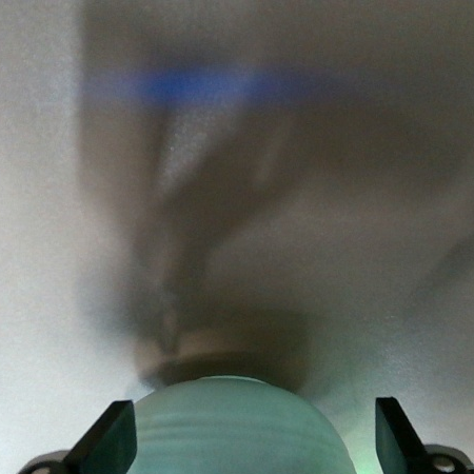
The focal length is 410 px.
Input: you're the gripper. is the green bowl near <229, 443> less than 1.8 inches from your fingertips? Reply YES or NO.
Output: YES
